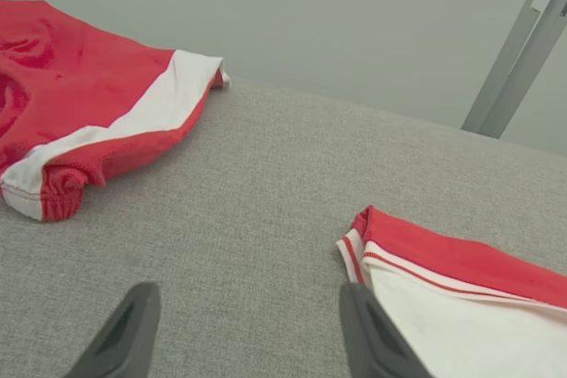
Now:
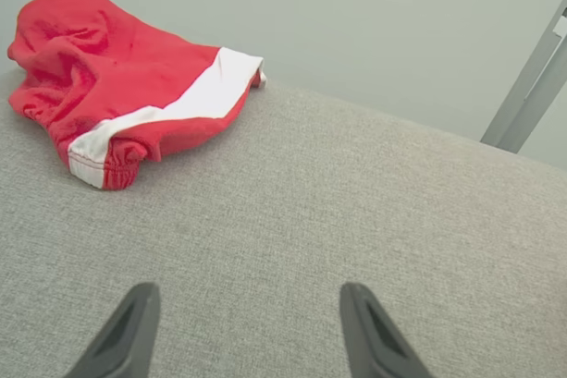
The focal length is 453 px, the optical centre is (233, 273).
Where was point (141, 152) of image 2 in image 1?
[80, 179]
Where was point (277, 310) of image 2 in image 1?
[238, 348]
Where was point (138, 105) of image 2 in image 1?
[77, 126]
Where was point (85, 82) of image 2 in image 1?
[18, 103]
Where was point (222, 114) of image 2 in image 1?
[177, 124]
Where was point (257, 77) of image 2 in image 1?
[218, 78]
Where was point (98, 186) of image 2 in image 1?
[38, 218]
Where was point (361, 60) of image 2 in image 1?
[334, 48]
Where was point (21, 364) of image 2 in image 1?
out of view
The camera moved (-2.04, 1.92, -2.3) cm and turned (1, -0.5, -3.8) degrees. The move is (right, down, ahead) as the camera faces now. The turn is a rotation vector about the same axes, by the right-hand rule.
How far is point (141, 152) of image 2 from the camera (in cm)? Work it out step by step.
Match in image 1: (80, 179)
Lens distortion: small
Corrected for the turn = (80, 179) rotated by (-1, 0.5, 3.8) degrees = (91, 178)
Disparity in x = 91 - 141 = -50 px
Pixels from centre = 91 - 233 = -142 px
Depth = (focal length * move right - pixels from centre * move ahead) / disparity = (453 * (-2.04) - (-142) * (-2.3)) / (-50) = (-924.12 - 326.6) / (-50) = -1250.72 / (-50) = 25.0 cm
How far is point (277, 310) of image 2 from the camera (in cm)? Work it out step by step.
Match in image 1: (238, 348)
Lens distortion: small
Corrected for the turn = (238, 348) rotated by (-1, 0.5, 3.8) degrees = (237, 356)
Disparity in y = 356 - 310 = 46 px
Pixels from centre = 356 - 273 = 83 px
Depth = (focal length * move down - pixels from centre * move ahead) / disparity = (453 * 1.92 - 83 * (-2.3)) / 46 = (869.76 - (-190.9)) / 46 = 1060.66 / 46 = 23.1 cm
